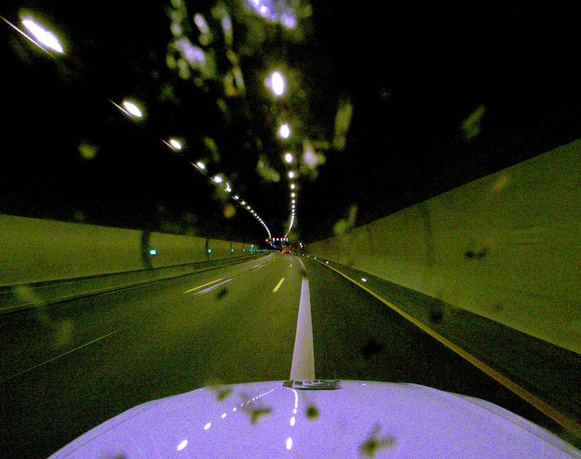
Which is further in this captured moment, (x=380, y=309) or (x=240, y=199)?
(x=240, y=199)

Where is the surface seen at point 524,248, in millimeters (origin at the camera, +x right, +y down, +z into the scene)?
(4326, 347, 6323)

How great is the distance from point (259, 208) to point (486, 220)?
48.9 meters

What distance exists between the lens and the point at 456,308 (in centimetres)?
855

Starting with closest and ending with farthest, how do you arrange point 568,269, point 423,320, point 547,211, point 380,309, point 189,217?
1. point 568,269
2. point 547,211
3. point 423,320
4. point 380,309
5. point 189,217

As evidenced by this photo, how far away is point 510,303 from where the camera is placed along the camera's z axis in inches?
256

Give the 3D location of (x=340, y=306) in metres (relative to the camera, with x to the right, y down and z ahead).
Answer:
(1.34, 2.04, 9.24)

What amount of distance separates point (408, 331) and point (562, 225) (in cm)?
304

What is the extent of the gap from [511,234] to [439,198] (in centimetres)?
333

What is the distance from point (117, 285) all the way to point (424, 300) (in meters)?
11.4

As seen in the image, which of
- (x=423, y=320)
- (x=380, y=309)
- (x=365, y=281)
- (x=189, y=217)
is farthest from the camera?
(x=189, y=217)

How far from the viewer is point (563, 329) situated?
508 cm

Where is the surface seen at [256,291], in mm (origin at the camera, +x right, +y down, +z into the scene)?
(-1250, 2247, 12801)

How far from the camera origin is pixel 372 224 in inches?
780

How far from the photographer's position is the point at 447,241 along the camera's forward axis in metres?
9.90

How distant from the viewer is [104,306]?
32.1ft

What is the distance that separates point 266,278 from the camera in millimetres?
18712

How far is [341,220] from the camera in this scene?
29992mm

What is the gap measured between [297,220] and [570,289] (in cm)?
6043

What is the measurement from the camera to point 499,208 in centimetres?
706

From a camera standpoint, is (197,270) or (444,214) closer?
(444,214)

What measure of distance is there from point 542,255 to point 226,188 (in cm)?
3162

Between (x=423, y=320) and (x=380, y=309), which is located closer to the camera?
(x=423, y=320)
